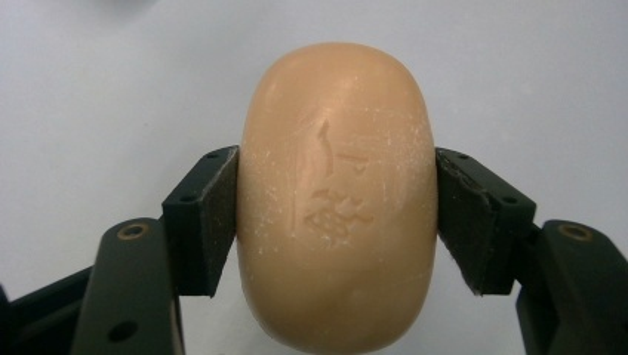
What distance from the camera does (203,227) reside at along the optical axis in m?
0.074

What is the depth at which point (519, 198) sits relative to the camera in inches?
2.90

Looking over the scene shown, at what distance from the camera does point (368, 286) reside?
81 millimetres

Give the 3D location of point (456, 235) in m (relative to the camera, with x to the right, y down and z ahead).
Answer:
(0.039, 0.016, 0.088)

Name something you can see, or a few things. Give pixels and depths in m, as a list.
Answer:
- soap (336, 194): 0.081 m

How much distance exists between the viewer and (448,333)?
15.5 centimetres

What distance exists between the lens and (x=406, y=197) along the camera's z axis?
8.5cm

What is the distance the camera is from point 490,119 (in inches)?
7.10

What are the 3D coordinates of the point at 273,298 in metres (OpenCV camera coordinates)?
(-0.011, 0.031, 0.084)

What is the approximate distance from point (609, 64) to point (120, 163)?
0.286 metres

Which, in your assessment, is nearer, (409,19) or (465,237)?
(465,237)

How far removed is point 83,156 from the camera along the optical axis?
0.586ft

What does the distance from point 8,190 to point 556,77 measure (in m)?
0.315

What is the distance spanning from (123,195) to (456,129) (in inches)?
7.35

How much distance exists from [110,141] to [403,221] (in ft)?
0.563

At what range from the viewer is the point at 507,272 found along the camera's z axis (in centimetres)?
7.6

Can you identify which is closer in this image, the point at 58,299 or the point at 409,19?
the point at 58,299

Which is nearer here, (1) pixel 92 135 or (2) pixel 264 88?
(2) pixel 264 88
